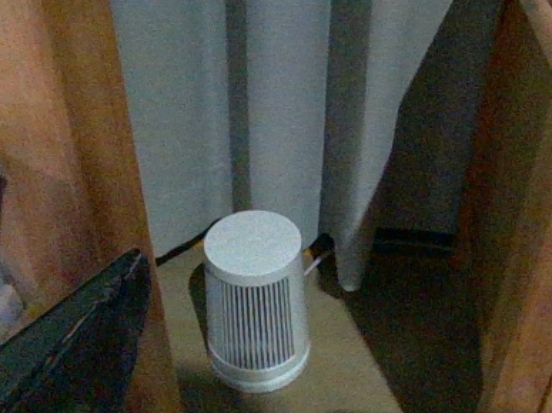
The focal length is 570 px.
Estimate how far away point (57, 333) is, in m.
0.08
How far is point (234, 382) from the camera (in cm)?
73.9
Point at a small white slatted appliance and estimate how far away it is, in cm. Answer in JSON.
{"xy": [257, 298], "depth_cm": 66.7}
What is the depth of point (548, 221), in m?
0.38
